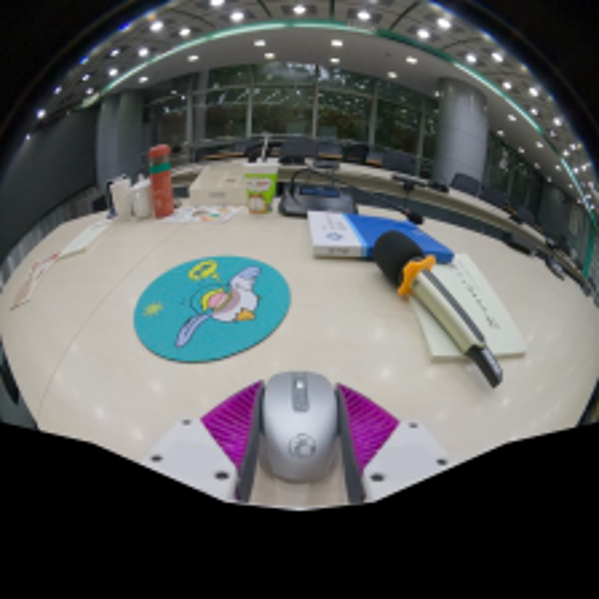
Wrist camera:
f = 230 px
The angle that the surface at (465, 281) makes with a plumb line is 86°.
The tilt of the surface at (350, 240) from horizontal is 2°.
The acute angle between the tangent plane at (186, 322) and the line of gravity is 89°.
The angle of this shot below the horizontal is 39°.
